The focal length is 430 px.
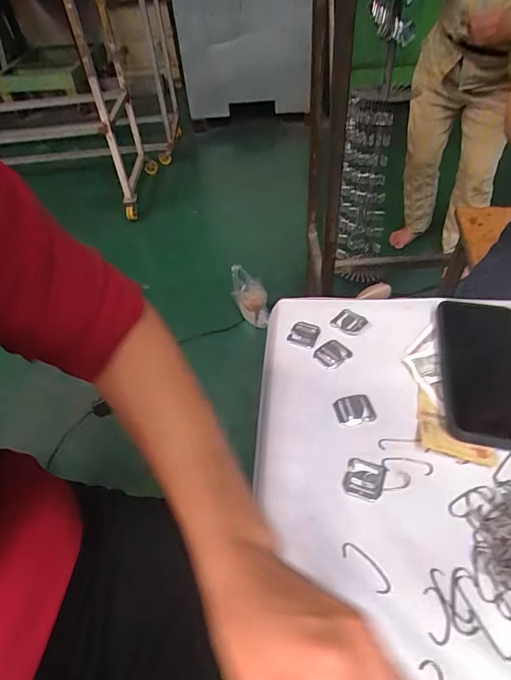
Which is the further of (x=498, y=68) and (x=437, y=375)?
(x=498, y=68)

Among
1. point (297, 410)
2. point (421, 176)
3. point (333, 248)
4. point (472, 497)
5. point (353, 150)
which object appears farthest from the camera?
point (421, 176)

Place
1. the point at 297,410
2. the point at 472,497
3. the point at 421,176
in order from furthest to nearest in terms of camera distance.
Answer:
the point at 421,176, the point at 297,410, the point at 472,497

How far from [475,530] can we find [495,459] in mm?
67

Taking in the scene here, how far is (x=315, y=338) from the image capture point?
466 mm

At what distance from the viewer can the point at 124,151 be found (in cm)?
259.2

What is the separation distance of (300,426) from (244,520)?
15.6 centimetres

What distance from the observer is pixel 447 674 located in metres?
0.269

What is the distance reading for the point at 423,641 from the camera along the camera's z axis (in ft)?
0.919

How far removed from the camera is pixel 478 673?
268 mm

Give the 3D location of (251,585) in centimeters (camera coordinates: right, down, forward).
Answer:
(-0.2, 12.4, 21.7)

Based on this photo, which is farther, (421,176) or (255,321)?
(421,176)

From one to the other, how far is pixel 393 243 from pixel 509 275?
1418 mm

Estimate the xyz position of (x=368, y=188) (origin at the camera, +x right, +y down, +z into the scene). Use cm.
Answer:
(39.9, -53.4, 154.6)

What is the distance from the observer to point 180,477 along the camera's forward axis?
27.0cm

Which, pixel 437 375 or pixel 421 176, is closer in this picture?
pixel 437 375

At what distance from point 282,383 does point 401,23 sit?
2.967 ft

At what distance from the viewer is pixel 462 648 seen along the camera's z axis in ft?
0.909

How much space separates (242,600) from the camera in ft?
0.691

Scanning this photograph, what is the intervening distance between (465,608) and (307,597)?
15.4 cm

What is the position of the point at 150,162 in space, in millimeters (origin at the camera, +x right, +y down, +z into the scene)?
(-604, -1024, 2493)

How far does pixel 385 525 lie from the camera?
33.2 cm

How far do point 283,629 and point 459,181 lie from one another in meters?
2.009
